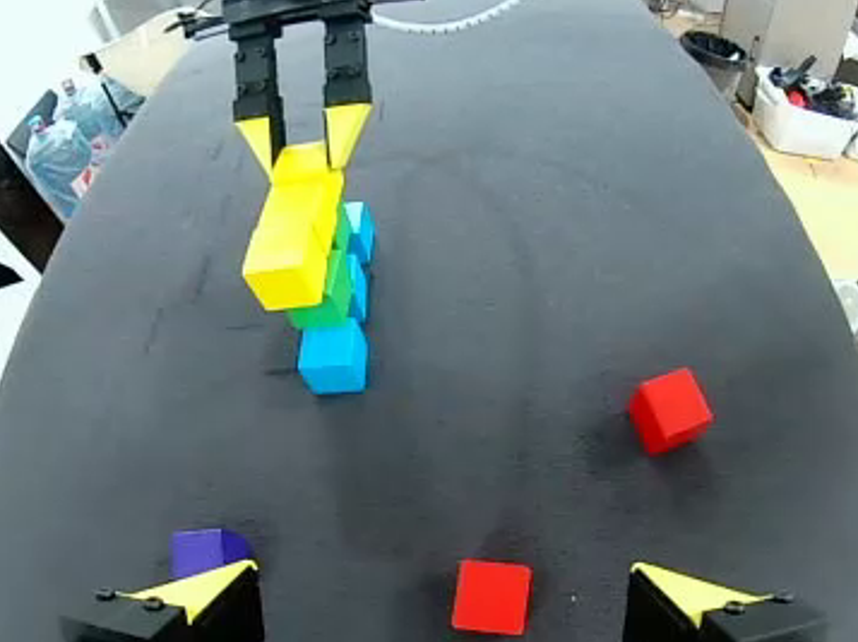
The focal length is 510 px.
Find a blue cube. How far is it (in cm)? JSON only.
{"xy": [335, 352], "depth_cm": 26.0}
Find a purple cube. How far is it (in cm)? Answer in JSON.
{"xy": [207, 549], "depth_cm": 21.8}
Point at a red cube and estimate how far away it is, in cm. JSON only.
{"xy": [671, 412], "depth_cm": 22.6}
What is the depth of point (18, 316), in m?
1.230
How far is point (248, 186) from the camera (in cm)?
38.4
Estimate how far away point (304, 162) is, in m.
0.248
